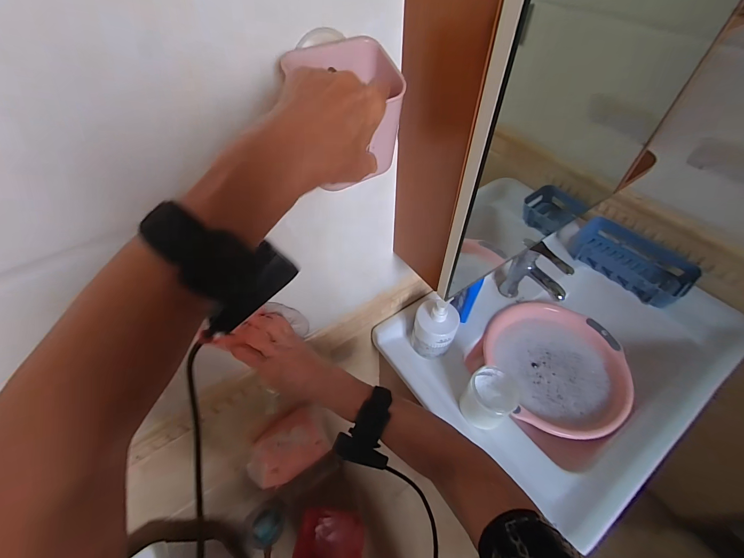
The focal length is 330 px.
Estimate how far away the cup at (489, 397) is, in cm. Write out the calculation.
Endpoints: (507, 375), (468, 422)
Real span ~ 11.4 cm
Span in the image = sqrt((507 - 468)**2 + (422 - 375)**2) = 61 px
Depth = focal length * real span / span in the image = 330 * 11.4 / 61 = 61.7 cm
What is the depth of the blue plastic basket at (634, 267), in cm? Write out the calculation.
Endpoints: (581, 226), (686, 293)
Real span ~ 34.0 cm
Span in the image = sqrt((686 - 581)**2 + (293 - 226)**2) = 125 px
Depth = focal length * real span / span in the image = 330 * 34.0 / 125 = 89.8 cm
